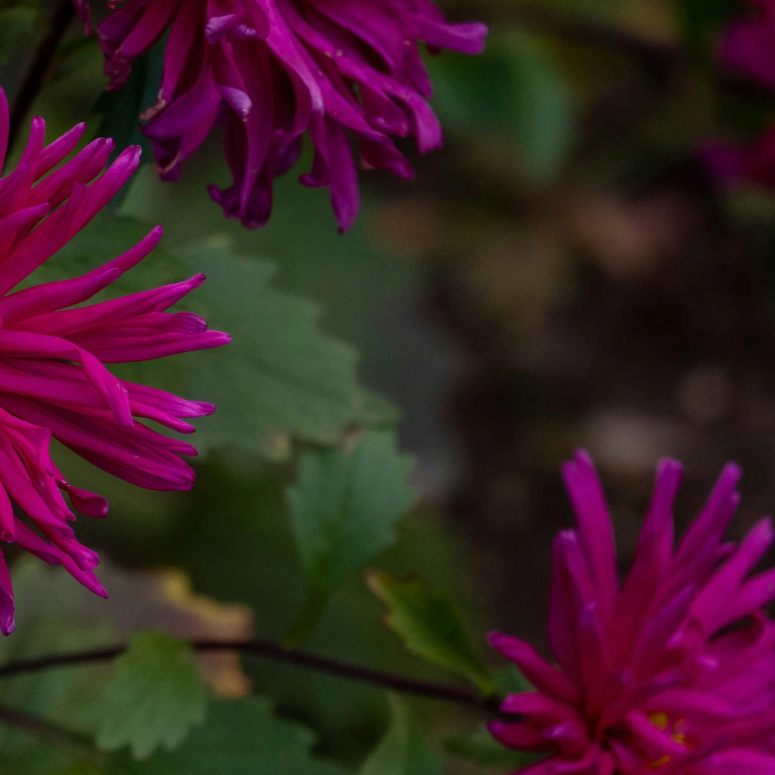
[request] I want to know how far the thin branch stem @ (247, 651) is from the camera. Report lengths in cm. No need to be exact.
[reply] It's about 29 cm away.
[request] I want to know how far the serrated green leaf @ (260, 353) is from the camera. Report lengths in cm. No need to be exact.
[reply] It's about 30 cm away.
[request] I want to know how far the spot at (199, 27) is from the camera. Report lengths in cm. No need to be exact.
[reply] It's about 24 cm away.
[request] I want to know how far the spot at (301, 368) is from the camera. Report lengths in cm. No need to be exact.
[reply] It's about 30 cm away.
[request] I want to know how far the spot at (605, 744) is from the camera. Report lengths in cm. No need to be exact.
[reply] It's about 26 cm away.
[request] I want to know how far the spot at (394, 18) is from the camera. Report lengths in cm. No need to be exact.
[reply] It's about 26 cm away.
